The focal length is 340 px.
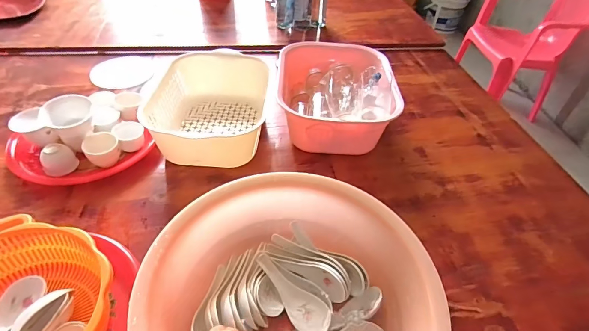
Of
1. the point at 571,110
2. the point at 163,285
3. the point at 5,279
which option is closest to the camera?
the point at 163,285

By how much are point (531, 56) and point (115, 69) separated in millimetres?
1604

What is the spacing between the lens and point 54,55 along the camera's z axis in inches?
35.64

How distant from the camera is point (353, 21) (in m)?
1.140

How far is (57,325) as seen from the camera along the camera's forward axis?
1.295ft

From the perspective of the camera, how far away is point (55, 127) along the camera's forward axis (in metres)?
0.604

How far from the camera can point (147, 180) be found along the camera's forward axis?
0.607 metres

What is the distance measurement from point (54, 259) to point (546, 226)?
76.8 cm

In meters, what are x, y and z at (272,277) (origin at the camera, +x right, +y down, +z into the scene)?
(-0.030, 0.149, 0.457)

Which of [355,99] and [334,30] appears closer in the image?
[355,99]

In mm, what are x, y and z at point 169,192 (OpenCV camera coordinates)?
(-215, 46, 595)

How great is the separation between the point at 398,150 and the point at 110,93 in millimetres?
597

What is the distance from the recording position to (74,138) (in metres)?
0.625

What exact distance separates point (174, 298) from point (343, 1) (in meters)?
1.209

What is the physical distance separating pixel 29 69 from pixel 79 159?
424 mm

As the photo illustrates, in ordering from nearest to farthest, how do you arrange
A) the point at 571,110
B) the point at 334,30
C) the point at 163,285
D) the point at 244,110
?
the point at 163,285, the point at 244,110, the point at 334,30, the point at 571,110

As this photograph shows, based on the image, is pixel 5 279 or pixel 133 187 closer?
pixel 5 279

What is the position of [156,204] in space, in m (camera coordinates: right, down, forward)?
(-0.231, 0.065, 0.575)

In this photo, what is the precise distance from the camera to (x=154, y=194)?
1.927ft

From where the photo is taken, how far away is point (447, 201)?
61.1 cm

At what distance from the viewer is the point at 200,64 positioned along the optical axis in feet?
2.441

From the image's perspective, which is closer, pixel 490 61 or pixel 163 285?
pixel 163 285

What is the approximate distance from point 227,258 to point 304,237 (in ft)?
0.373
